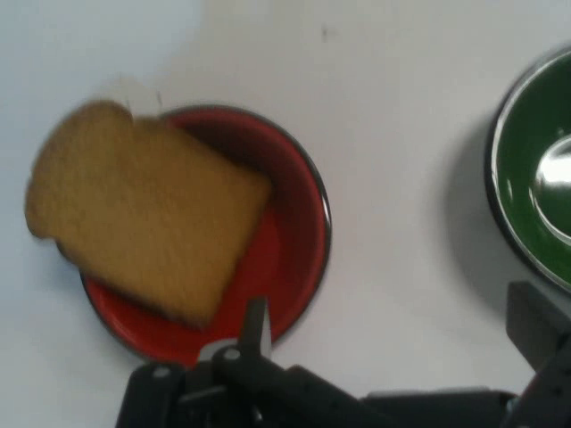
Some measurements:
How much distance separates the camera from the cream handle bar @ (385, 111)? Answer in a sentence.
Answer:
The camera can't see the cream handle bar from here.
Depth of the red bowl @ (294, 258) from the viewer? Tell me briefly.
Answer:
Around 13 inches.
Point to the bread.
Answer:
(143, 241)
